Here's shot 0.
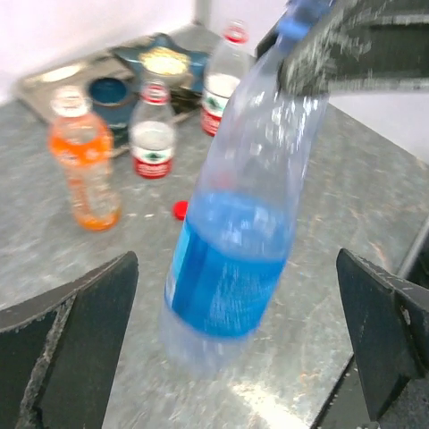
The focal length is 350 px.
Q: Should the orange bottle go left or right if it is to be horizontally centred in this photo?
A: right
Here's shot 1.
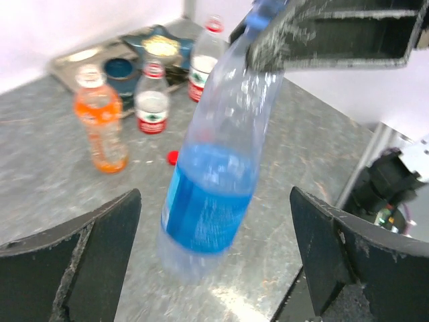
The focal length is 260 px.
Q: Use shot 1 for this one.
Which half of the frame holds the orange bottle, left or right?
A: left
